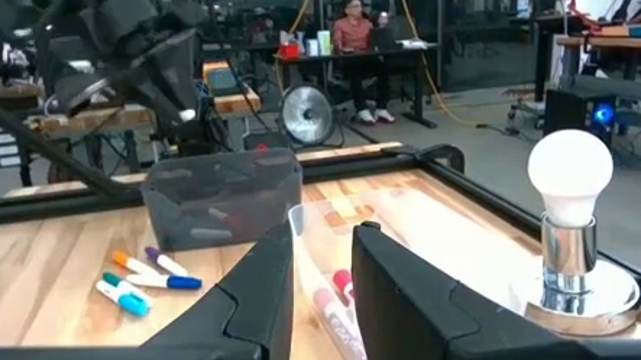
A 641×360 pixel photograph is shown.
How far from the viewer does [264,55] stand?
145.81 inches

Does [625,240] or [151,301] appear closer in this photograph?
[151,301]

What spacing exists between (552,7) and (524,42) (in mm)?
472

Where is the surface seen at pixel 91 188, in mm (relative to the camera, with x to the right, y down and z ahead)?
(-359, 14, 713)

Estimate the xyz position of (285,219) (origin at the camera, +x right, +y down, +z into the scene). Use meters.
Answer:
(-0.044, 0.047, 0.578)

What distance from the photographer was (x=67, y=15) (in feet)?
1.455

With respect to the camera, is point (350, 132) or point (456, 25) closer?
point (350, 132)

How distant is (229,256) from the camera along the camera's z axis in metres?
0.546

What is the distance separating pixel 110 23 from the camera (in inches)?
17.82

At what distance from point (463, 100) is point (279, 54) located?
79.35 inches

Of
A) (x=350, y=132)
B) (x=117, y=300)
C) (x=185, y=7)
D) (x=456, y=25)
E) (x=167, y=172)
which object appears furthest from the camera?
(x=456, y=25)

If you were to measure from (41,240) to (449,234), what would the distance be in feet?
1.745

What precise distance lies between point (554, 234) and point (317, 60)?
3335 millimetres

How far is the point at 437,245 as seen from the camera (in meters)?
0.550

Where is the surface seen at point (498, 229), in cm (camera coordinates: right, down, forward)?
(21.1, 5.8, 57.9)

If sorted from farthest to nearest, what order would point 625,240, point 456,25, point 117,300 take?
point 456,25, point 625,240, point 117,300

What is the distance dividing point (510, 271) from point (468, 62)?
434.3 cm

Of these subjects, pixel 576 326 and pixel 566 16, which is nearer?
pixel 576 326

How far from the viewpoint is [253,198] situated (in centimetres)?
55.7

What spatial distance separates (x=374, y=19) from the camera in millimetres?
3787

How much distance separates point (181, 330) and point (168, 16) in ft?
1.641

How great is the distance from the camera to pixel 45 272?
52.7 cm

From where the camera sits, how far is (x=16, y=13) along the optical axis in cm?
39.7
